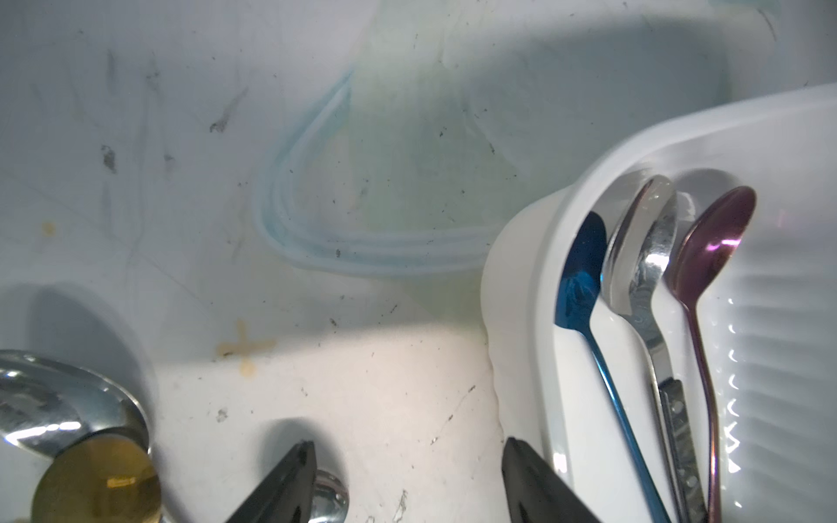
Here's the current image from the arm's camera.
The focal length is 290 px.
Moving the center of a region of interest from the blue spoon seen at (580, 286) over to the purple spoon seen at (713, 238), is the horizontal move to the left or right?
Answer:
Right
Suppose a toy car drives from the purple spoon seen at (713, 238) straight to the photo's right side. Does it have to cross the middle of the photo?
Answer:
No
